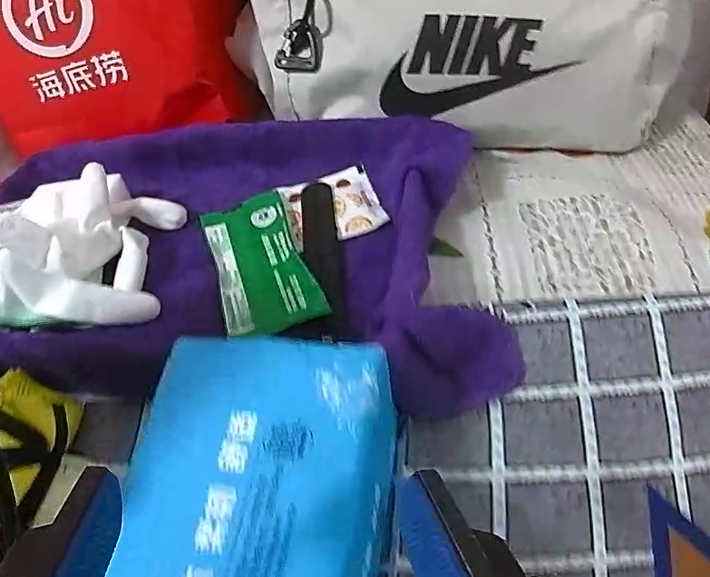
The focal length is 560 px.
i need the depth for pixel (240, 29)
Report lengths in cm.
40.1 cm
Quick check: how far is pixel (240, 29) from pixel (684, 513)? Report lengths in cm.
42.6 cm
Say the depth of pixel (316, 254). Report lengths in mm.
322 mm
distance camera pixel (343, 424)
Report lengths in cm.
18.3 cm
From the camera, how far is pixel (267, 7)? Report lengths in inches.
14.6 in
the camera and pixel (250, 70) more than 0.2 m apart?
yes
